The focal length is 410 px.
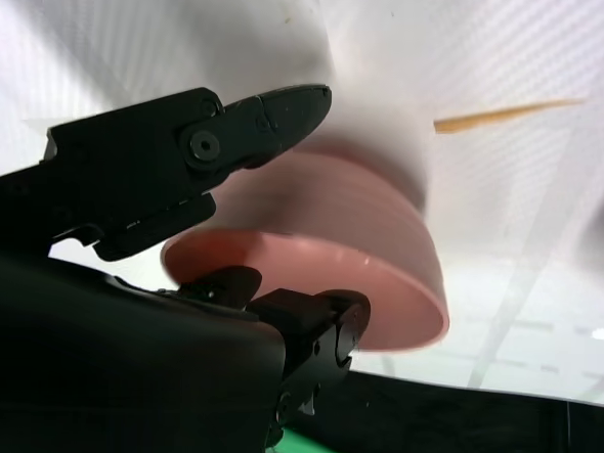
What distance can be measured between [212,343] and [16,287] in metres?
0.032

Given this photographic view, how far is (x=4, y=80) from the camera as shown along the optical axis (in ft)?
0.592

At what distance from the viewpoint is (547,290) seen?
23.8 centimetres

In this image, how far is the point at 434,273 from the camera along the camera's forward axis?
0.148 meters

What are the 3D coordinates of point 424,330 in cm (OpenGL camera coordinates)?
(5.7, -4.9, -18.7)

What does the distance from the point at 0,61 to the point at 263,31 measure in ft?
0.401

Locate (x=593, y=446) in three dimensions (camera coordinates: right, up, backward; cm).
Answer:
(42.2, -31.9, -57.7)

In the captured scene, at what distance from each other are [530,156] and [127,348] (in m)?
0.157

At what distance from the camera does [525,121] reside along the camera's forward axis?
0.144m

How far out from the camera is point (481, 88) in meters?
0.138

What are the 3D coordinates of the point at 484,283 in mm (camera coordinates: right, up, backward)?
(112, -35, -248)

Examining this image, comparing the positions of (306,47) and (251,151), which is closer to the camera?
(251,151)

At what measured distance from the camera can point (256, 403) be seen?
0.265 ft

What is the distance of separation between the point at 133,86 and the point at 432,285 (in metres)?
0.143

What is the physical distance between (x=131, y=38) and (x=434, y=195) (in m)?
0.142

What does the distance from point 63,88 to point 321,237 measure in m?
0.139

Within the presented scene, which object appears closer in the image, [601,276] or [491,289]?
[601,276]

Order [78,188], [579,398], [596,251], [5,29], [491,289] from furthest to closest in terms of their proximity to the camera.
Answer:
[579,398] > [491,289] > [596,251] > [5,29] > [78,188]

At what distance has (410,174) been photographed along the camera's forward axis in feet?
0.594

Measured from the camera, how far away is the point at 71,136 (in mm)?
69

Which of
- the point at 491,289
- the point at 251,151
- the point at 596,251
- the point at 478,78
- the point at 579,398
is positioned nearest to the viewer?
the point at 251,151

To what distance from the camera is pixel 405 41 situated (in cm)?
12.9

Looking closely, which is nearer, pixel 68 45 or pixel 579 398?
pixel 68 45
